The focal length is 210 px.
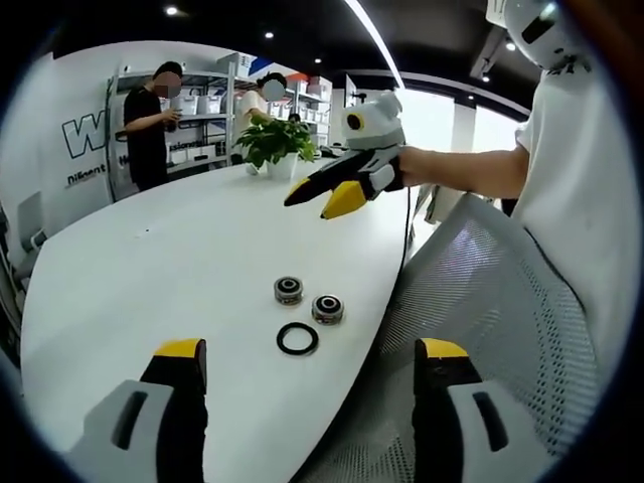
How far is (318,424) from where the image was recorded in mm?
146

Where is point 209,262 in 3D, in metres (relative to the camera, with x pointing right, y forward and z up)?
(-0.202, 0.357, -0.032)

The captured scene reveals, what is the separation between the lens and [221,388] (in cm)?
16.5

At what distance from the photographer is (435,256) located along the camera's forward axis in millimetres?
315

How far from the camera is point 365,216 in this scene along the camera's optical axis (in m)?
0.595

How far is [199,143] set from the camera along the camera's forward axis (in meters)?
2.445

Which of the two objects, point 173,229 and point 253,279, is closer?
point 253,279

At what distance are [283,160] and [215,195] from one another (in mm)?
350

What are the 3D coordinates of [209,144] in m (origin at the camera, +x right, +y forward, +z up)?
(-1.524, 2.456, 1.408)

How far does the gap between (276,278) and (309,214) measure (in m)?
0.285

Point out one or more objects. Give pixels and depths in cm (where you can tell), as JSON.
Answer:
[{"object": "ring", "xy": [298, 339]}, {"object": "wheels", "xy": [289, 290], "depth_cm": 28.5}]

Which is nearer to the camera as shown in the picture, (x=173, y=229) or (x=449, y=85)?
(x=173, y=229)

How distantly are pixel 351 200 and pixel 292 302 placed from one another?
161mm

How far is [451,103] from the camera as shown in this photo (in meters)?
3.798

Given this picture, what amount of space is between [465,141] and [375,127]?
5.910 meters

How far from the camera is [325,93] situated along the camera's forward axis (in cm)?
401.1

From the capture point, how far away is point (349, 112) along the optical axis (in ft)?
0.775

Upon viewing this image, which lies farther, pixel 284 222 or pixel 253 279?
pixel 284 222
